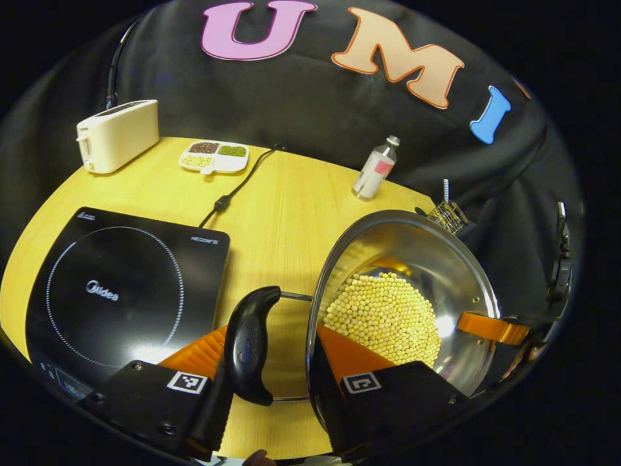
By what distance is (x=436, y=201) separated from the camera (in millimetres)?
622

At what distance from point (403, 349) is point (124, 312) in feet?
0.92

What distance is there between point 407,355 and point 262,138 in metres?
0.61

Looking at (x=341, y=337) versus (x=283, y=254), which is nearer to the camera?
(x=341, y=337)

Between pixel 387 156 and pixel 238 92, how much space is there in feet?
1.37

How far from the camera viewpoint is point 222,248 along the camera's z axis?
20.2 centimetres

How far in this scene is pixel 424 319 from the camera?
20.3cm

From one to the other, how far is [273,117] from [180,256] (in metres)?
0.48

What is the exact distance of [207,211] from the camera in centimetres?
30.5

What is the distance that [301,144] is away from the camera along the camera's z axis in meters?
0.54

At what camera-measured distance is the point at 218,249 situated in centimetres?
20.0

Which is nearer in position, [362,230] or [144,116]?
[362,230]

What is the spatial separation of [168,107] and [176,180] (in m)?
0.36

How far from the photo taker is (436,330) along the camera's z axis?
7.89 inches

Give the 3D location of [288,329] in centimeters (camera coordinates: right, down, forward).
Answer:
(-2.2, 12.6, 21.4)

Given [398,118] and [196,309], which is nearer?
[196,309]

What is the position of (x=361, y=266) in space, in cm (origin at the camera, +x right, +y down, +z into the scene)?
(5.4, 4.0, 21.0)

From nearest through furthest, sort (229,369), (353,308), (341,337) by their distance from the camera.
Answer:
(229,369)
(341,337)
(353,308)

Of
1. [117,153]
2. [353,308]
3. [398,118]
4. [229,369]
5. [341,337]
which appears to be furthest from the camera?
[398,118]

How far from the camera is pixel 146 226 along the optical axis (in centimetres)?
18.2

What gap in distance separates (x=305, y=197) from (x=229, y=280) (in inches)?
9.48

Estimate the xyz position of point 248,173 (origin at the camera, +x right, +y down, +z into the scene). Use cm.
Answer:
(-12.9, -14.5, 40.9)

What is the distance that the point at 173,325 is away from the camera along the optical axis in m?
0.13
